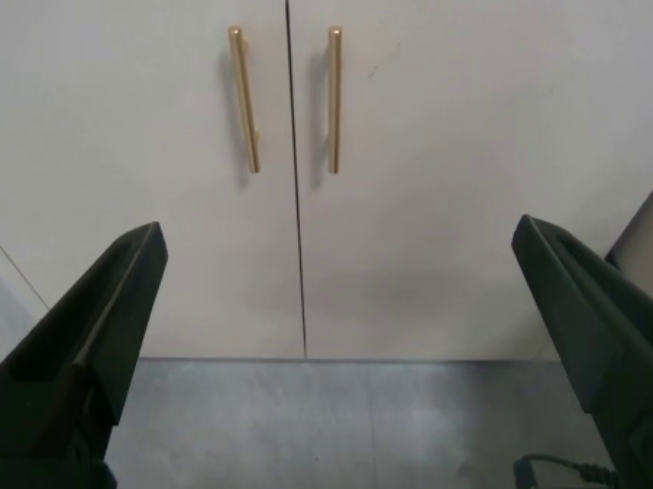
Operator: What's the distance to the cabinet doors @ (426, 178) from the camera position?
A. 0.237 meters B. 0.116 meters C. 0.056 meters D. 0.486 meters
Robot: D.
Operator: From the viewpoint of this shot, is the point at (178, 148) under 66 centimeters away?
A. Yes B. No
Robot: A.
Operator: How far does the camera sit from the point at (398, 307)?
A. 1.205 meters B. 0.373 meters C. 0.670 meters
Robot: C.
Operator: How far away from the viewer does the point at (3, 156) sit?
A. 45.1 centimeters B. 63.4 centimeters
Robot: A.
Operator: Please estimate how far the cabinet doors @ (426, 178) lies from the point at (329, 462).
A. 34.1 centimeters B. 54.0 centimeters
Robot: B.
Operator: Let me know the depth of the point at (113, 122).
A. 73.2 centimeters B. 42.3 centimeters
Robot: B.
